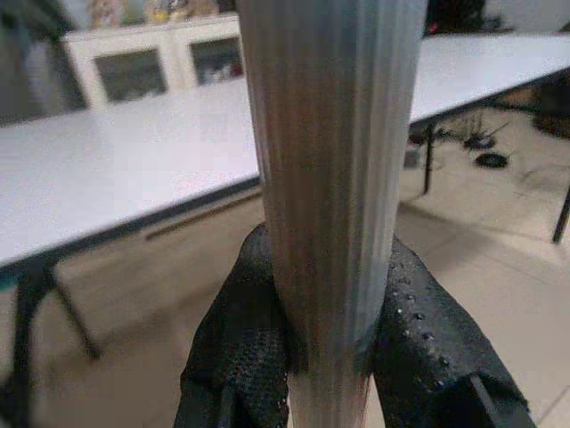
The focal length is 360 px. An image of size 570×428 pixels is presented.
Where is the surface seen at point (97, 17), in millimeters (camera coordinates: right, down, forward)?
(-733, -758, 1383)

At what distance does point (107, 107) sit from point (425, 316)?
3.098 ft

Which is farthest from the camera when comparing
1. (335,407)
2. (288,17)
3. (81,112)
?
(81,112)

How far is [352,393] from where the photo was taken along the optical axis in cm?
8.0

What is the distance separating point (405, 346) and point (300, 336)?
0.019 m

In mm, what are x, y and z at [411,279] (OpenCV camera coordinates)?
(23, 12, 68)

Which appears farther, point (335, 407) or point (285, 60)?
point (335, 407)

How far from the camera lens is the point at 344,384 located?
7.7 cm

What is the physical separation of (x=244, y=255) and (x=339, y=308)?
0.080ft

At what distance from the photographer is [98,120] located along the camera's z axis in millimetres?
757

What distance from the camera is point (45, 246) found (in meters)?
0.342

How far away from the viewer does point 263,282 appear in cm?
6.8

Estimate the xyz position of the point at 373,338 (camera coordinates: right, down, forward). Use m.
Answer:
(0.017, 0.024, 0.070)

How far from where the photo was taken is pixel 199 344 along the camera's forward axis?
6.2 centimetres

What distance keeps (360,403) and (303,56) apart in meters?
0.077

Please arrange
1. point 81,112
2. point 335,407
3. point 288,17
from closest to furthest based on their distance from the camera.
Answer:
1. point 288,17
2. point 335,407
3. point 81,112

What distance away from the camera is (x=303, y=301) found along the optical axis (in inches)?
2.52

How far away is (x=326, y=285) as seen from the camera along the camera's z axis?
2.37 inches

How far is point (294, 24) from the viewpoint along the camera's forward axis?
0.054 m

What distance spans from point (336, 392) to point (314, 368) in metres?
0.011

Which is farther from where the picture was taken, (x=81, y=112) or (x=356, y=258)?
(x=81, y=112)

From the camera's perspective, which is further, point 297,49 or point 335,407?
point 335,407
